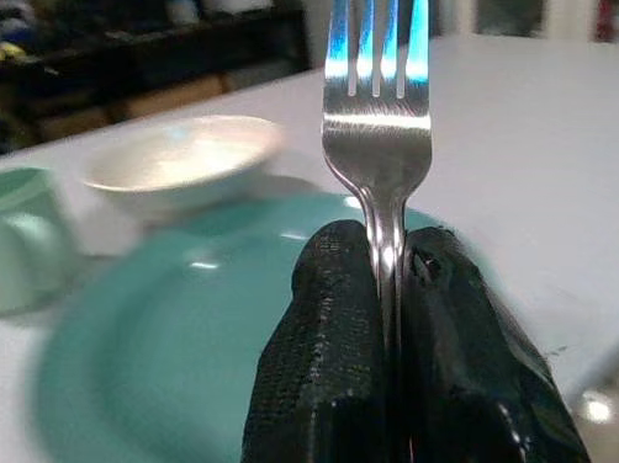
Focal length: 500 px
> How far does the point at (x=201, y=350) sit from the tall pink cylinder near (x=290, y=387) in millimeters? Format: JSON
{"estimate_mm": null}
> Find the fork. Give the pixel, then the depth in millimeters. Format: JSON
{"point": [377, 96], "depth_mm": 116}
